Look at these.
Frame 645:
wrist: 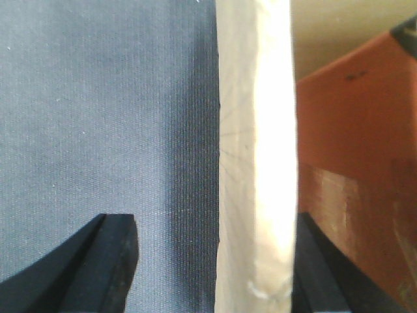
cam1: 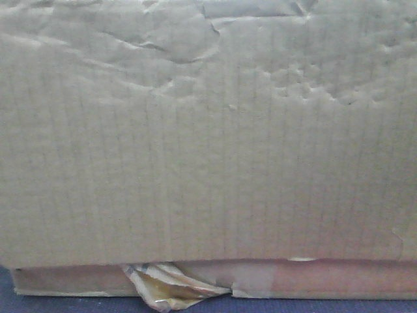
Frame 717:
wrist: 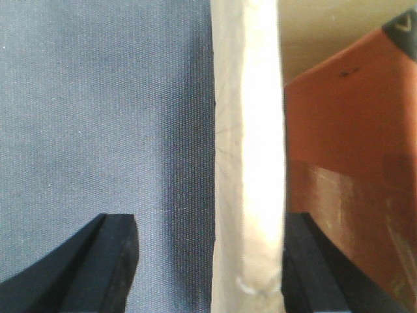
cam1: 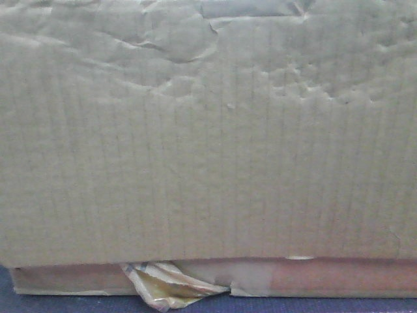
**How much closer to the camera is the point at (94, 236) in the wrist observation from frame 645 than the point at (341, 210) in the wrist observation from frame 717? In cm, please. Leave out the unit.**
5.3

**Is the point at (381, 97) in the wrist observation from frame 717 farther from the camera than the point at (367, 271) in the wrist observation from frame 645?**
no

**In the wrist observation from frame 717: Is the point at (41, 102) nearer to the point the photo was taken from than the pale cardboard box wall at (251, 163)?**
no

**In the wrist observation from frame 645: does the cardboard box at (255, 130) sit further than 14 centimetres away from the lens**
no

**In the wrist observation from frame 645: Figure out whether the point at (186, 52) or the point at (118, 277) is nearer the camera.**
point at (118, 277)

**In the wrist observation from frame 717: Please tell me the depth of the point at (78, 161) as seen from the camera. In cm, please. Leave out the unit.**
24.3

